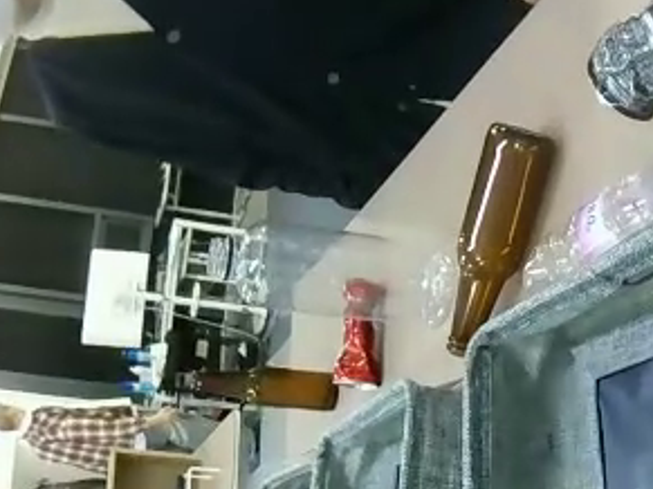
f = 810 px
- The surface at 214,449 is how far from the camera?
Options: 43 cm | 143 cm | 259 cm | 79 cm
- 259 cm
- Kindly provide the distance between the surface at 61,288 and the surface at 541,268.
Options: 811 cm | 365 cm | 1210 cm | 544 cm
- 544 cm
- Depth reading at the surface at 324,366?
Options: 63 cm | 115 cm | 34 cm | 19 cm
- 115 cm
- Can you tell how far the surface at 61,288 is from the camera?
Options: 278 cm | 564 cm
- 564 cm
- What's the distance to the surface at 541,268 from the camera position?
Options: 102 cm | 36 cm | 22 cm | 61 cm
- 61 cm
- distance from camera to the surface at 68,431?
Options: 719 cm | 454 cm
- 454 cm
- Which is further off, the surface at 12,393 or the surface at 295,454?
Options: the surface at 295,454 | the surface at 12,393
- the surface at 12,393
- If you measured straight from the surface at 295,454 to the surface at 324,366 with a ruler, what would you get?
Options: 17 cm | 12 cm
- 17 cm
